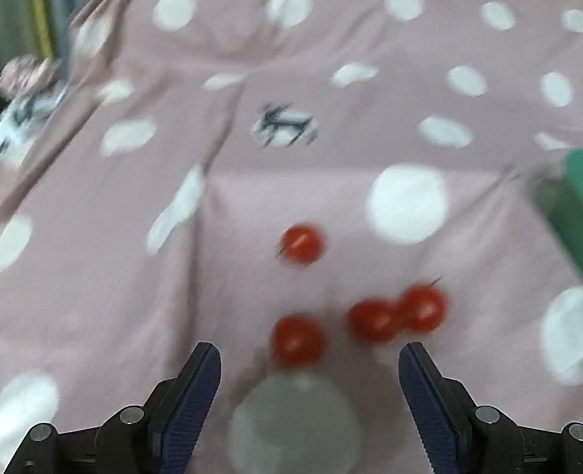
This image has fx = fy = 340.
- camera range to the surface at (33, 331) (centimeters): 18.6
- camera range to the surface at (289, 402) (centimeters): 16.6
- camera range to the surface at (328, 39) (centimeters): 48.8
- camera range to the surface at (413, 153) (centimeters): 33.5
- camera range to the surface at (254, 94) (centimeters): 43.4
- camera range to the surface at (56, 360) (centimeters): 17.3
